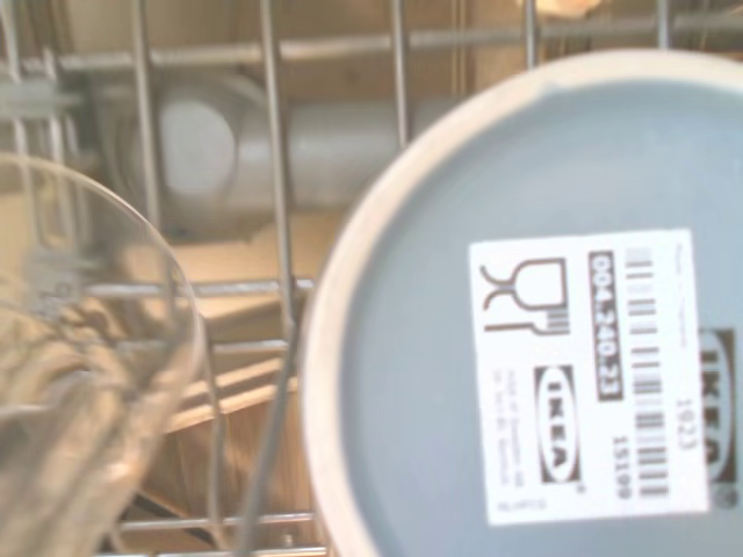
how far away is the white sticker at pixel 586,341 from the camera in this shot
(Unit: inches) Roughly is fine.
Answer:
~4 in
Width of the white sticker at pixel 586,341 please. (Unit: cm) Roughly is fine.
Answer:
~3 cm
